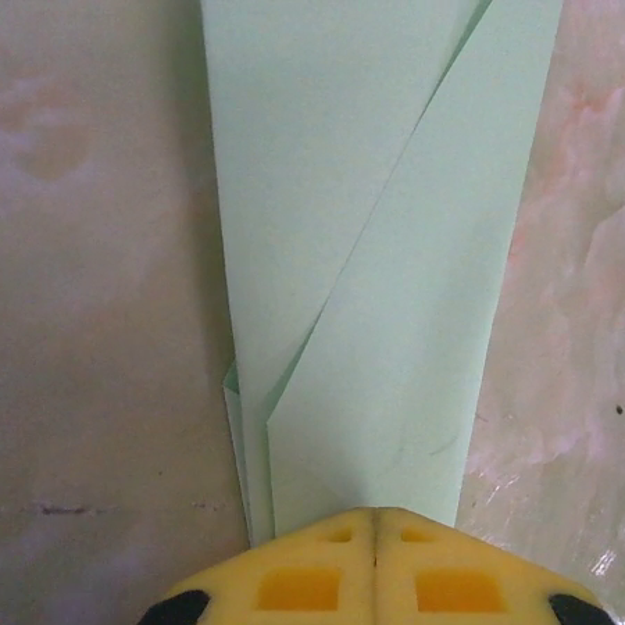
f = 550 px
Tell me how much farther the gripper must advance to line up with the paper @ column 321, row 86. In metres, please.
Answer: 0.014 metres
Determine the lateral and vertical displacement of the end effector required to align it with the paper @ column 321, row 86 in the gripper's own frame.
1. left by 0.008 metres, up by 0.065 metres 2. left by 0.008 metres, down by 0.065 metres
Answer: 1.
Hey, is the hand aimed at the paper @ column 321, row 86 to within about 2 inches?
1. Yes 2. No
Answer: 2.
